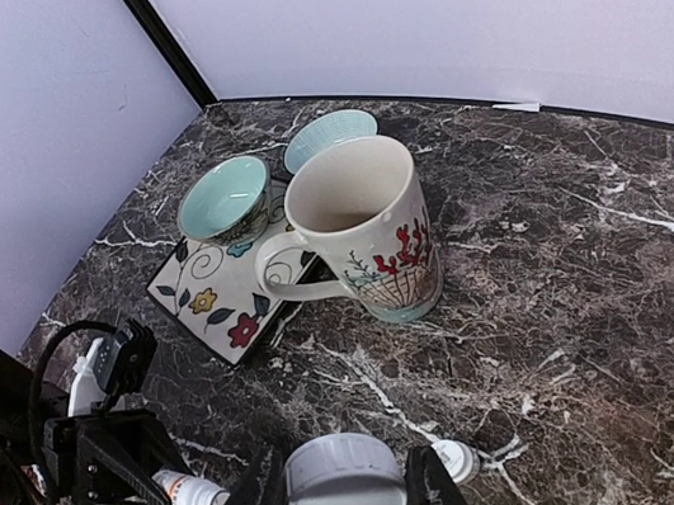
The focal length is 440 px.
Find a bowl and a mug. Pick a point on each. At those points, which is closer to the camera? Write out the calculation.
Bowl: at (343, 124), depth: about 49.5 cm
Mug: at (373, 235), depth: about 26.7 cm
Compare the depths: 26.7 < 49.5
Closer: mug
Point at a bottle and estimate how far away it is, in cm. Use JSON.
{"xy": [198, 499], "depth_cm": 22.2}
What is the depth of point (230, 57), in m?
0.722
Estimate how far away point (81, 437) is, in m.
0.235
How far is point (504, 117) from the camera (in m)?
0.469
